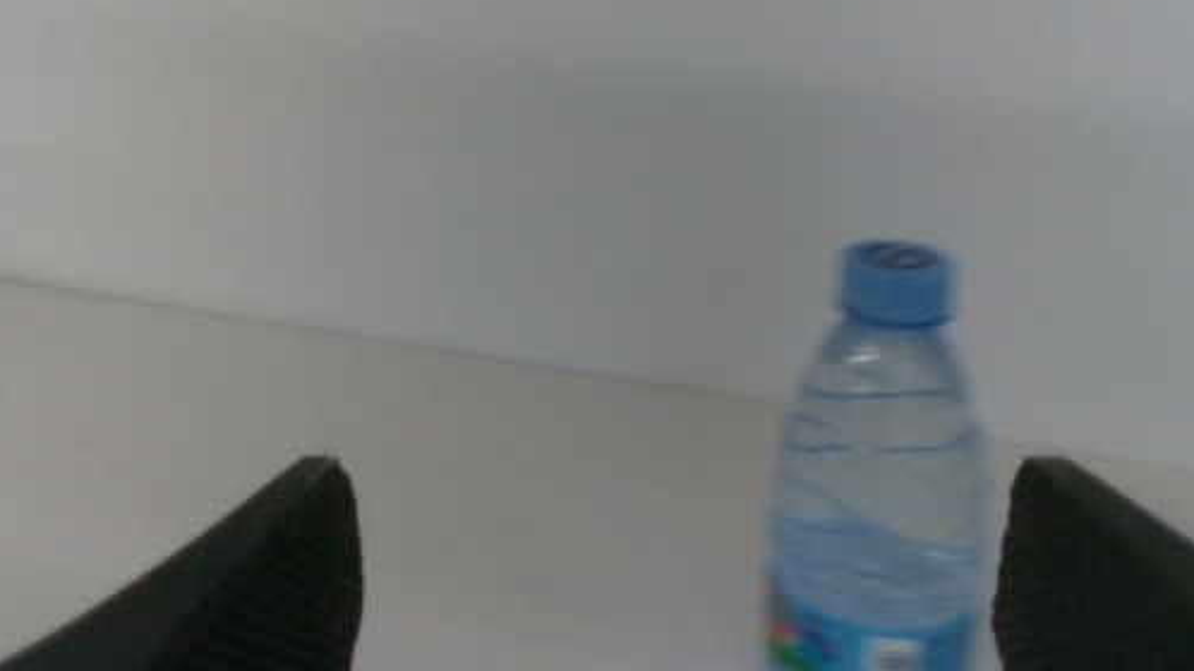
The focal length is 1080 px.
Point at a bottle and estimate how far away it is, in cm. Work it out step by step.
Location: (878, 516)
Opposite edges: (780, 453), (984, 459)
Apparent size = √((984 - 780)² + (459 - 453)²) = 204 px
Real size ≈ 6.1 cm
Depth = focal length · real size / apparent size = 1080 · 6.1 / 204 = 32.3 cm
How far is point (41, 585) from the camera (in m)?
0.422
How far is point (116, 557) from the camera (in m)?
0.440
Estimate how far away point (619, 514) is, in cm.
48.5
